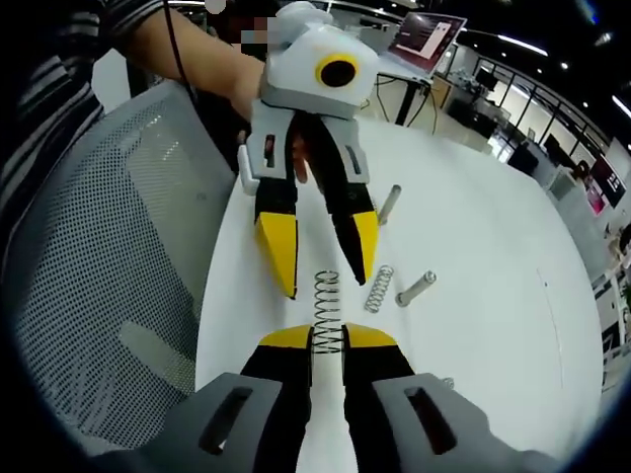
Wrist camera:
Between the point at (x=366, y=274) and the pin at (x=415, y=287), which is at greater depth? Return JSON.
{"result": "pin at (x=415, y=287)"}
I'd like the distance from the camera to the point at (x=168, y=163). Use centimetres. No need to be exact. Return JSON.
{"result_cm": 18}
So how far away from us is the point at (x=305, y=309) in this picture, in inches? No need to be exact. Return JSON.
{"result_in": 8}
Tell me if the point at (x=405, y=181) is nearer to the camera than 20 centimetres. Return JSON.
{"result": false}
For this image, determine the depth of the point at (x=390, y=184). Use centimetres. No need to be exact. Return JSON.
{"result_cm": 32}
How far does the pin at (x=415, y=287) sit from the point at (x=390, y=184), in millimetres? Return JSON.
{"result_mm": 198}
